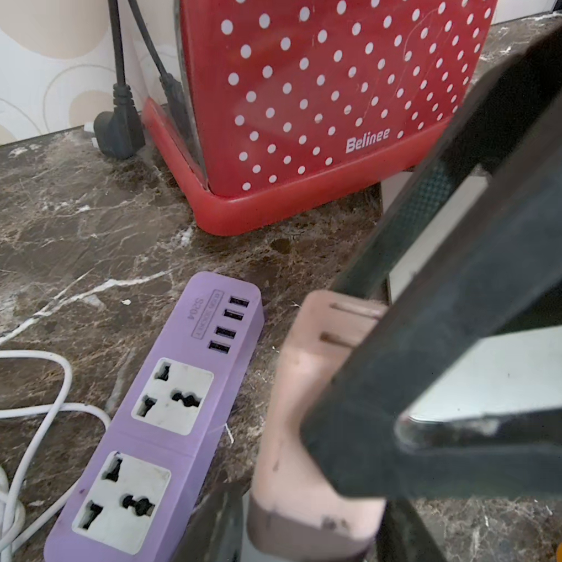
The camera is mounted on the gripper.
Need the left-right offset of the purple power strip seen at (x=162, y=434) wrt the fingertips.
Looks like 2.9 in to the left.

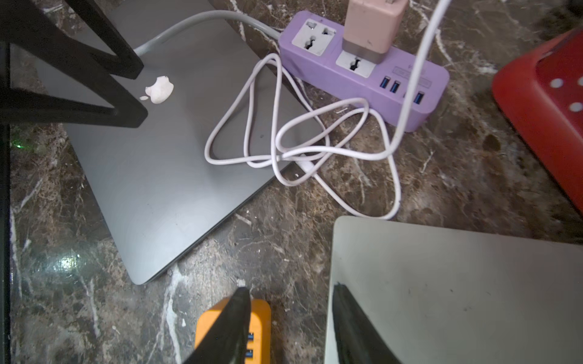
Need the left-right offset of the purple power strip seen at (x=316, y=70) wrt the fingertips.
Looks like 0.9 in to the right.

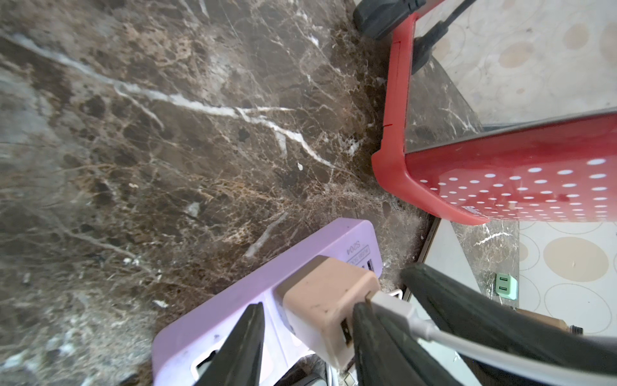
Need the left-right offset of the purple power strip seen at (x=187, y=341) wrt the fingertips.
Looks like 2.2 in to the left.

